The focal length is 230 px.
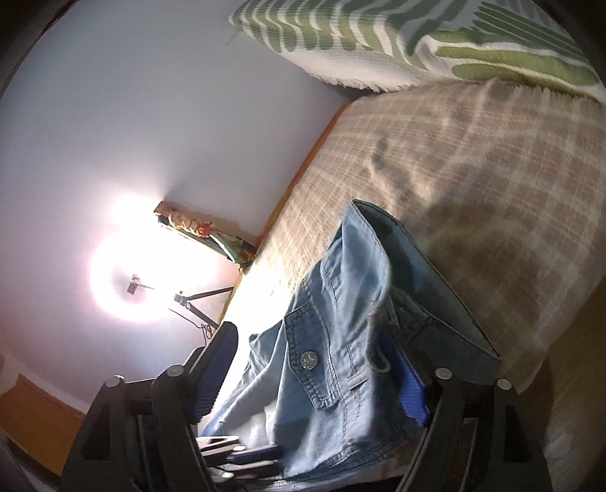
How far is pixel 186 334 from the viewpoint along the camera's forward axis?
78.9 centimetres

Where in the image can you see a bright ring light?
(128, 270)

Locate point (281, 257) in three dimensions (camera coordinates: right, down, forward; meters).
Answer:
(-0.043, -0.009, 0.458)

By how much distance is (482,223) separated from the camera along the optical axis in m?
0.138

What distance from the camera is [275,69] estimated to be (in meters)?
0.476

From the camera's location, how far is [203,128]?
20.54 inches

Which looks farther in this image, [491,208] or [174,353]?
[174,353]

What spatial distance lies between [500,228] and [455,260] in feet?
0.148

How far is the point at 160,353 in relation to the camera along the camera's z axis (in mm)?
743

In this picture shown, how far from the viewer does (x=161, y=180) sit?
560 mm

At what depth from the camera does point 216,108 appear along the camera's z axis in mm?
502

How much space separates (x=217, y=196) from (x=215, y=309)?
1.374 feet

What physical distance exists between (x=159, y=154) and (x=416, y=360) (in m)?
0.718

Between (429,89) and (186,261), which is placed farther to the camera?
(186,261)

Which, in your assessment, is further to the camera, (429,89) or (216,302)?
(216,302)

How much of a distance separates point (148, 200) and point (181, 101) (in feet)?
1.009

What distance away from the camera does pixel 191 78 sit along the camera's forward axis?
432mm

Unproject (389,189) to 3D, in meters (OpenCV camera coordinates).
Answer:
(0.098, -0.084, 0.248)
